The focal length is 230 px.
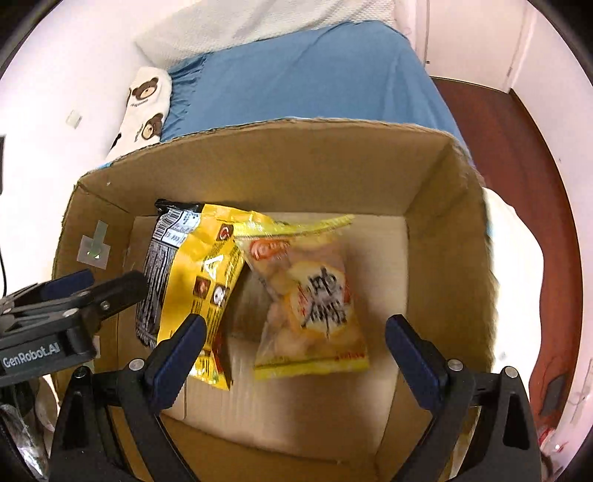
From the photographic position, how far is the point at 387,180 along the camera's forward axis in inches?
5.46

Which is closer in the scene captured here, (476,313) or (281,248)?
(476,313)

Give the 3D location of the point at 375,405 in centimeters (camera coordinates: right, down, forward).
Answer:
(7.0, 13.5, 15.5)

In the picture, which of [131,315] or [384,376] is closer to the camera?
[384,376]

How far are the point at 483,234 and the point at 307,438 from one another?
0.695 feet

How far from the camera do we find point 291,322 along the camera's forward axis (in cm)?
15.7

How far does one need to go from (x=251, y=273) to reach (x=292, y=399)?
120 mm

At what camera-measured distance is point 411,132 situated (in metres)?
0.094

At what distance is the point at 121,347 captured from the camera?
210 mm

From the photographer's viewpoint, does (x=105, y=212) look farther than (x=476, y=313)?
Yes

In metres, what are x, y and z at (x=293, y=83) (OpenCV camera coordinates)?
(-0.008, -0.639, 0.718)

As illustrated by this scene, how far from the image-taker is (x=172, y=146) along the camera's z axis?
0.403 feet

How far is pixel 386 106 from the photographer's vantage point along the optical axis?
570 mm

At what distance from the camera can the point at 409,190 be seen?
0.146m

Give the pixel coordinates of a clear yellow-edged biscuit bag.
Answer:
(311, 292)

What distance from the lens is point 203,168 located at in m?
0.145

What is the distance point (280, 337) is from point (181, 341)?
0.308 feet

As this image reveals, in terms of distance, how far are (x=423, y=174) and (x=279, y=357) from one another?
0.529 ft
